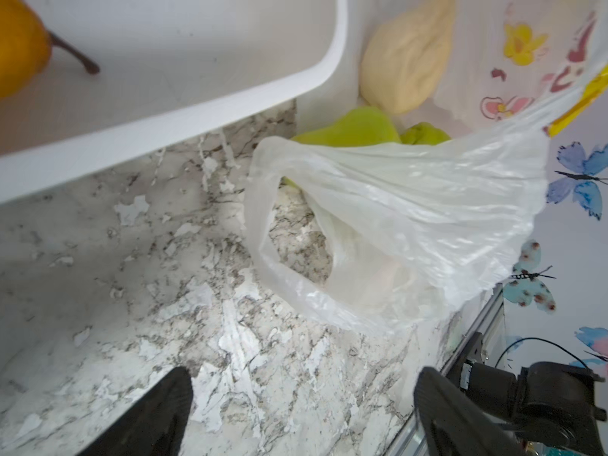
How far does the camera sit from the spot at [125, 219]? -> 12.5 cm
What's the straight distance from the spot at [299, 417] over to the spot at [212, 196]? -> 17.0 cm
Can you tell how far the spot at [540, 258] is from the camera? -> 57.2 cm
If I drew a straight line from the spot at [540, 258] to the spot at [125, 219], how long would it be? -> 76.0 cm
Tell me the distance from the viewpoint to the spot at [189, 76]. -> 14.5 cm
